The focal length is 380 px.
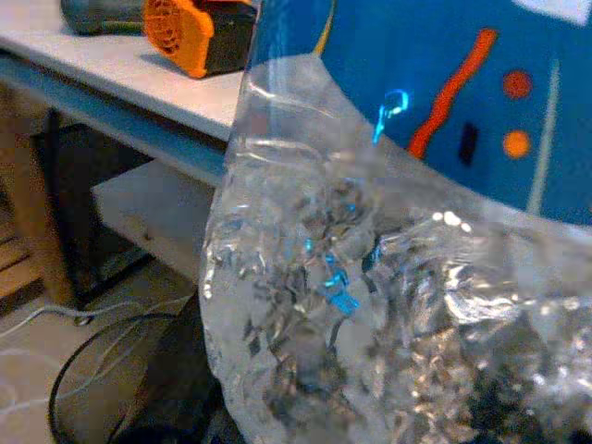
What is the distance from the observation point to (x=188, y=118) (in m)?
0.284

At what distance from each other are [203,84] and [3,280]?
753mm

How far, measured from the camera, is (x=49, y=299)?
0.883 metres

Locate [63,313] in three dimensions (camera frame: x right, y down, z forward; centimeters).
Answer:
(-54.4, 22.3, 87.2)

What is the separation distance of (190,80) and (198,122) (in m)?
0.074

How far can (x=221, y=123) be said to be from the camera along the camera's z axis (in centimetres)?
27.0

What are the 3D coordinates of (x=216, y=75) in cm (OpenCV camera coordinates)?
(-7.3, -13.2, 34.6)

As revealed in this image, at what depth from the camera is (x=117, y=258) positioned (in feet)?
3.052

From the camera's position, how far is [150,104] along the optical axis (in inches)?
11.76

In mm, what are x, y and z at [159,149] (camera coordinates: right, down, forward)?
(-130, -65, 356)

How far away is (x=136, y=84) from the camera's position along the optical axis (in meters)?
0.310

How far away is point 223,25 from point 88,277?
77.4cm

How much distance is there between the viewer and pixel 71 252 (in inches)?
32.51

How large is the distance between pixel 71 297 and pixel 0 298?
0.430 feet

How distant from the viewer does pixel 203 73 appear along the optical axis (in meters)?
0.329

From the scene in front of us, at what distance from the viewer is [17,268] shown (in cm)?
81.3

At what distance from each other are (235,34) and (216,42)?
0.022m
